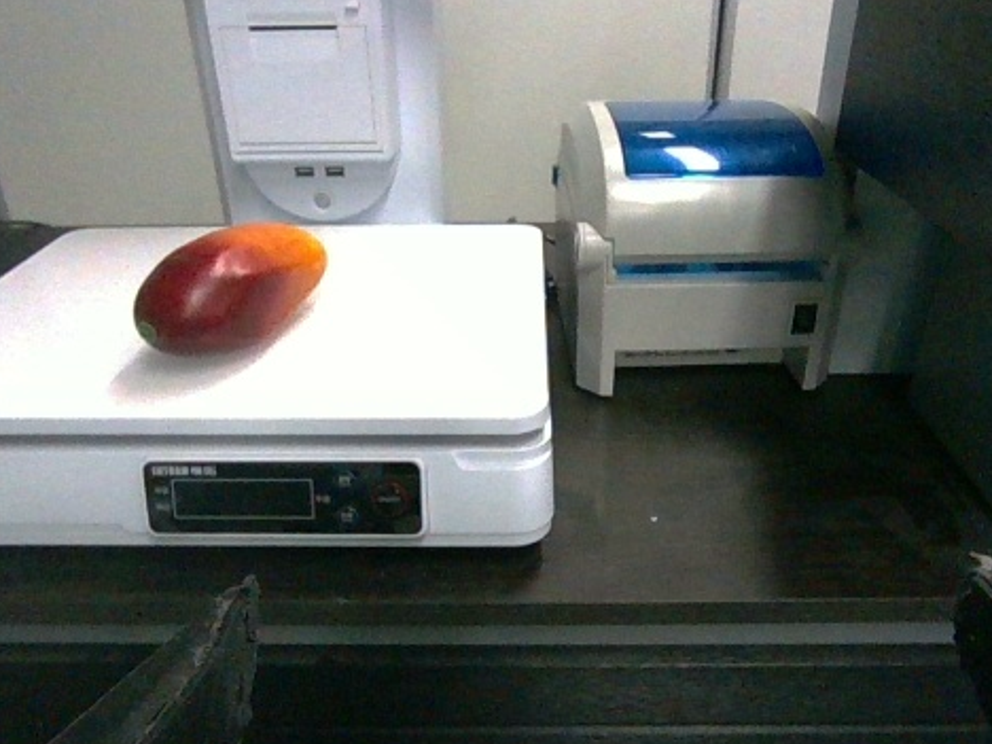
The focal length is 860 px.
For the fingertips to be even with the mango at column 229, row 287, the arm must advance 12.4 in.
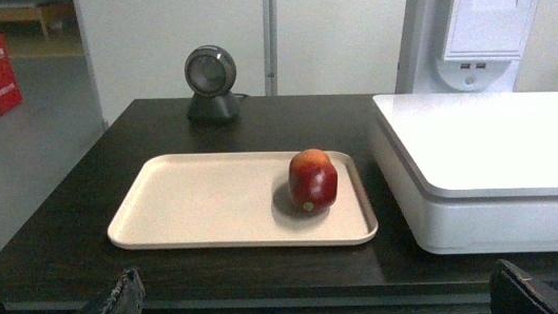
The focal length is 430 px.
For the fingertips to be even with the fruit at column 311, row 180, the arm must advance 13.6 in.
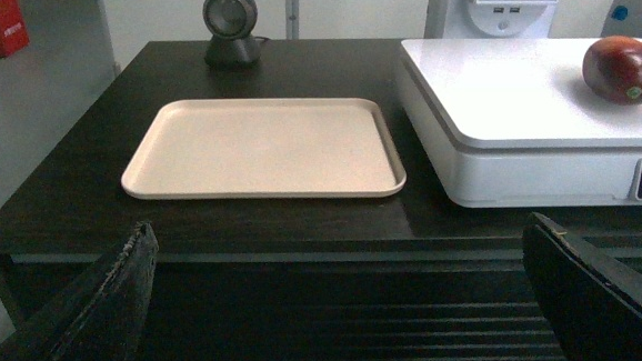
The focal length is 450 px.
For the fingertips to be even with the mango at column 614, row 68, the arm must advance 12.4 in.
